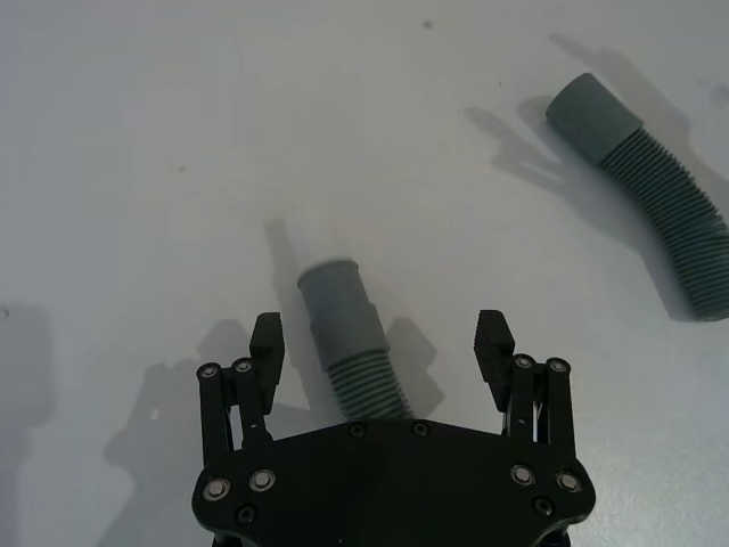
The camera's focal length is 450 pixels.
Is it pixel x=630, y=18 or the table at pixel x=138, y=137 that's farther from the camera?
pixel x=630, y=18
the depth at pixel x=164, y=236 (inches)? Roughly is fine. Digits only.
8
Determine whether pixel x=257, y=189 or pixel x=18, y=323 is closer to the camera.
pixel x=18, y=323
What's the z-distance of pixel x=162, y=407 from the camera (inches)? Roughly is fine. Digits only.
7
